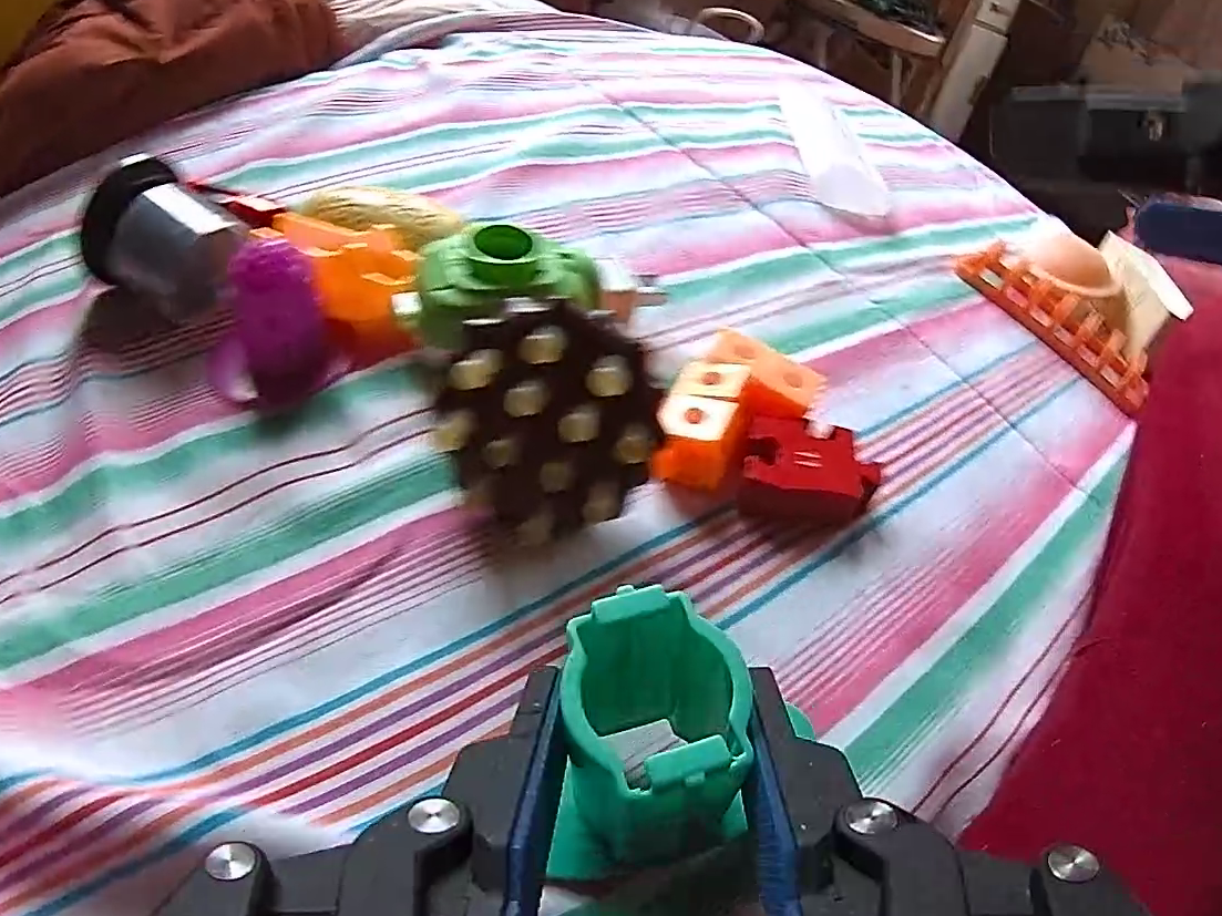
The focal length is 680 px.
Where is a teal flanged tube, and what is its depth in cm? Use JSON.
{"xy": [643, 660], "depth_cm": 13.0}
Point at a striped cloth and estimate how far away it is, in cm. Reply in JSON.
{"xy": [126, 625], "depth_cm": 14.4}
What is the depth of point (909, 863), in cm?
6.6
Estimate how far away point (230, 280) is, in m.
0.18
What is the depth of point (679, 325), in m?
0.27
